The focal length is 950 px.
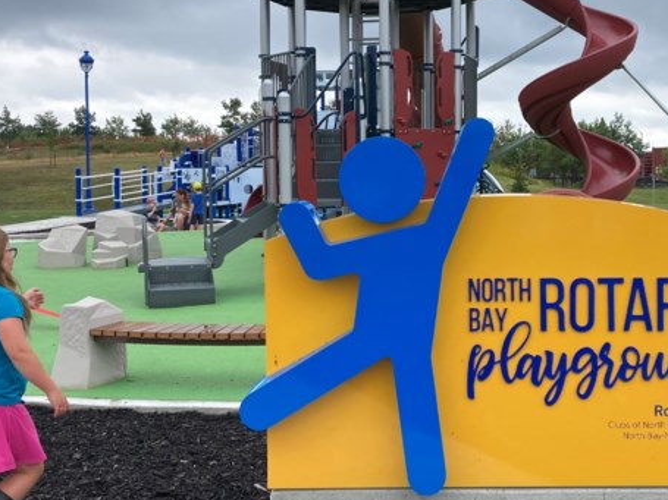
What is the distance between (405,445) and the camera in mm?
3859

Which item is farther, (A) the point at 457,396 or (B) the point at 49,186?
(B) the point at 49,186

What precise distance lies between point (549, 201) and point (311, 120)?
827cm

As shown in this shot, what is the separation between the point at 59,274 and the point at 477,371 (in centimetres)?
1237

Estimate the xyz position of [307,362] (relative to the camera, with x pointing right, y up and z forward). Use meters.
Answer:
(-0.10, -0.45, 3.90)

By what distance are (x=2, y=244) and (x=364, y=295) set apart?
1.50 m

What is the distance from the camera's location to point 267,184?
40.5ft

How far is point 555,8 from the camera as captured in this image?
1337 centimetres

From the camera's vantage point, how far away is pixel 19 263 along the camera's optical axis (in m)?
16.7

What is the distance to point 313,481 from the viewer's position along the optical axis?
4.01m

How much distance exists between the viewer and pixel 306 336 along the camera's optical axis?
3975mm

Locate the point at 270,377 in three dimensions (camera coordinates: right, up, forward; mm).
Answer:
(-250, -516, 3937)

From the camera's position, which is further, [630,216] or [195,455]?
[195,455]

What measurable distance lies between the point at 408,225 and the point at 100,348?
4.20m

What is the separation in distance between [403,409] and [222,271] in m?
11.6

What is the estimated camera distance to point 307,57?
12.3 meters

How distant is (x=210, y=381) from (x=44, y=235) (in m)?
18.0

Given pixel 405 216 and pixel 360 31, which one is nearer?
pixel 405 216

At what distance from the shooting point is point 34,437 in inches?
168

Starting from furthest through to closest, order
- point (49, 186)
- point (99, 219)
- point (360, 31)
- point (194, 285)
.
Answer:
point (49, 186) → point (99, 219) → point (360, 31) → point (194, 285)

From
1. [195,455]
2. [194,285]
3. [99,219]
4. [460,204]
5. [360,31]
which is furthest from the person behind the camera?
[99,219]

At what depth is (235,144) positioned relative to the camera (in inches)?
1040

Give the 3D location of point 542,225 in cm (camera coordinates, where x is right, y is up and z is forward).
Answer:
(86, 10, 386)
